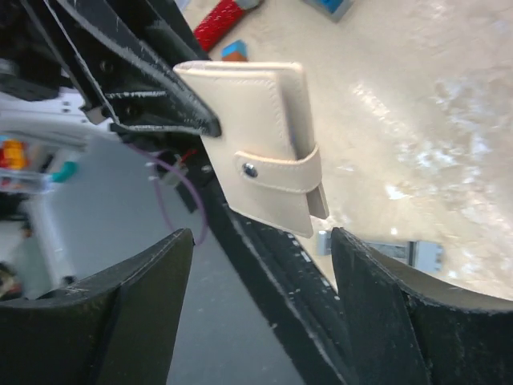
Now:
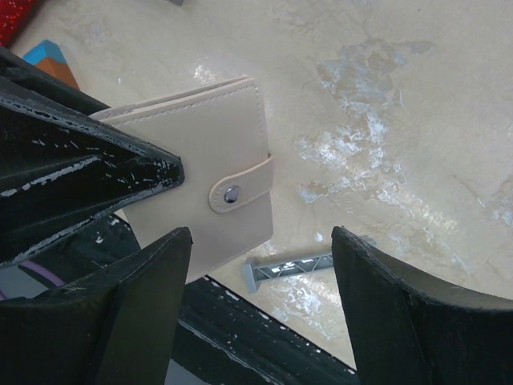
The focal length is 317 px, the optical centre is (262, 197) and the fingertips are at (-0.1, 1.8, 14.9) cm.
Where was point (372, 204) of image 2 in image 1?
[453, 216]
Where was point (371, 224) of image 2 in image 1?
[446, 234]
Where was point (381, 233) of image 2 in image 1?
[454, 245]
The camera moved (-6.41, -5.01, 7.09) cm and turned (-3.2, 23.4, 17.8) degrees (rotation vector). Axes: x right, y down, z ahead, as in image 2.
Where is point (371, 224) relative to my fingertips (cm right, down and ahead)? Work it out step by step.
In image 1: (446, 234)
Lens distortion: small
With the camera's turn undone = (446, 234) rotated by (3.2, -23.4, -17.8) degrees = (301, 181)
Disparity in x = 301 − 371 = -70 px
Pixels from centre = 301 − 262 = 39 px
Depth = (focal length × move right − pixels from centre × move ahead) ÷ disparity = (317 × (-6.41) − 39 × 7.09) ÷ (-70) = (-2031.97 − 276.51) ÷ (-70) = -2308.48 ÷ (-70) = 33.0 cm
Right of the camera = (x − centre x) × depth ÷ focal length = (371 − 262) × 33.0 ÷ 317 = 11.3 cm
Down from the camera = (y − centre y) × depth ÷ focal length = (224 − 197) × 33.0 ÷ 317 = 2.8 cm
From the fingertips = (right, down, depth) − fingertips = (11.3, 2.8, 33.0) − (-0.1, 1.8, 14.9) = (11.4, 1.0, 18.1) cm
Between the fingers? no
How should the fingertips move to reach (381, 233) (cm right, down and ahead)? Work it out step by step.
In image 1: (454, 245)
Lens distortion: small
With the camera's turn undone = (454, 245) rotated by (3.2, -23.4, -17.8) degrees = (309, 188)
Disparity in x = 309 − 381 = -72 px
Pixels from centre = 309 − 262 = 47 px
Depth = (focal length × move right − pixels from centre × move ahead) ÷ disparity = (317 × (-6.41) − 47 × 7.09) ÷ (-72) = (-2031.97 − 333.23) ÷ (-72) = -2365.2 ÷ (-72) = 32.8 cm
Right of the camera = (x − centre x) × depth ÷ focal length = (381 − 262) × 32.8 ÷ 317 = 12.3 cm
Down from the camera = (y − centre y) × depth ÷ focal length = (233 − 197) × 32.8 ÷ 317 = 3.7 cm
From the fingertips = (right, down, depth) − fingertips = (12.3, 3.7, 32.8) − (-0.1, 1.8, 14.9) = (12.4, 1.9, 17.9) cm
Between the fingers? no
